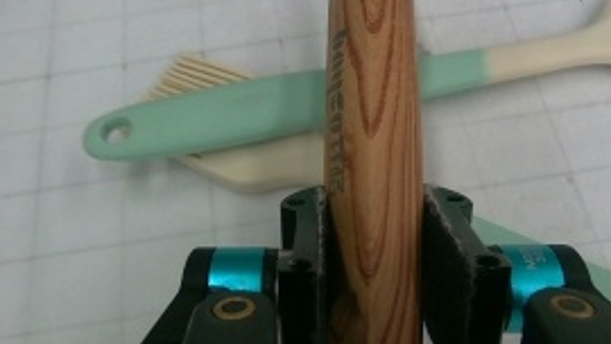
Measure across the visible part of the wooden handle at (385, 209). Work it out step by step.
Physical size ≈ 1.6 cm
Edges: (331, 209), (419, 209)
Size in the image = 419 - 331 = 88 px
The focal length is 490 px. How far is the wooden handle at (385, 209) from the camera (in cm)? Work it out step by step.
Depth = focal length × physical size / size in the image = 490 × 1.6 / 88 = 8.9 cm
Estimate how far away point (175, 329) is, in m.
0.073
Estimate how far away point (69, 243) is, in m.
0.128
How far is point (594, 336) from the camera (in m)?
0.062
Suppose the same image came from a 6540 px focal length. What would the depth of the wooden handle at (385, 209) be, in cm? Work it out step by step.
Depth = focal length × physical size / size in the image = 6540 × 1.6 / 88 = 118.9 cm
